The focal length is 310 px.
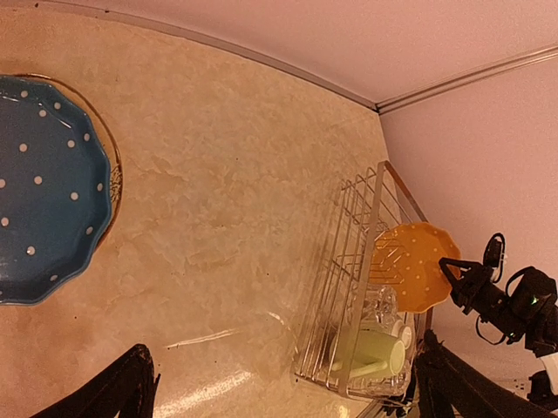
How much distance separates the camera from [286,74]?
0.550 meters

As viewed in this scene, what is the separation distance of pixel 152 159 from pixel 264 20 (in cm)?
30.1

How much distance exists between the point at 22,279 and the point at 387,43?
2.273 ft

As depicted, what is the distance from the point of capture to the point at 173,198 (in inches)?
13.63

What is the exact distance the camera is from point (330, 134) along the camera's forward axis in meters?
0.615

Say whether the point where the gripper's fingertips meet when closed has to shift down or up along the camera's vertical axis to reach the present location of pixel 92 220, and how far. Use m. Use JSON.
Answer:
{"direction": "up", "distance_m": 0.041}

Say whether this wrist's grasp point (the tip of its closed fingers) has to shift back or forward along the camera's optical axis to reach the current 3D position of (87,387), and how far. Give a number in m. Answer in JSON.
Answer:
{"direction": "back", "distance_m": 0.032}

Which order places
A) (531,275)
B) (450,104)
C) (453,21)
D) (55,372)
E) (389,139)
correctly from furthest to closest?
(389,139) > (450,104) > (453,21) > (531,275) > (55,372)

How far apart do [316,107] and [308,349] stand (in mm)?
456

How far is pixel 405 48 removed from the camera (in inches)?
22.42

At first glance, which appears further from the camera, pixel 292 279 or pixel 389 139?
pixel 389 139

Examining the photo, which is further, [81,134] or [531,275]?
[531,275]

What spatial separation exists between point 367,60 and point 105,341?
69.3 centimetres

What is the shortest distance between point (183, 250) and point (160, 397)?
0.571 feet

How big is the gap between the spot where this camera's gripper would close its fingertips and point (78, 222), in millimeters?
227

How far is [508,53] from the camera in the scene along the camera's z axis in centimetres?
57.2

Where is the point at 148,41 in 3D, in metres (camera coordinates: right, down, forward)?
(-0.177, -0.227, 0.347)

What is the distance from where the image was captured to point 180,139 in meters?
0.364

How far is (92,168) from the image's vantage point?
247 millimetres

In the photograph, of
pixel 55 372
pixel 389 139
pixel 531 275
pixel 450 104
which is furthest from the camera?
pixel 389 139

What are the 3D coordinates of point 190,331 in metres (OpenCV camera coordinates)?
(-0.103, 0.140, 0.326)

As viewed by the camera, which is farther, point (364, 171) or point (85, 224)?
point (364, 171)

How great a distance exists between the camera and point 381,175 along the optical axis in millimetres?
500

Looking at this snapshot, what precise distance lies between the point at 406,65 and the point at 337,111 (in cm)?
21.9

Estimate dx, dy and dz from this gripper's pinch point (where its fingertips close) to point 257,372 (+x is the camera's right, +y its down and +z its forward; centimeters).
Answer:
(-3.2, 17.1, 28.6)

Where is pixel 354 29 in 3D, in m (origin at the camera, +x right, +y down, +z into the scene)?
(0.138, -0.334, 0.491)

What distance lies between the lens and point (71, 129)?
0.236 m
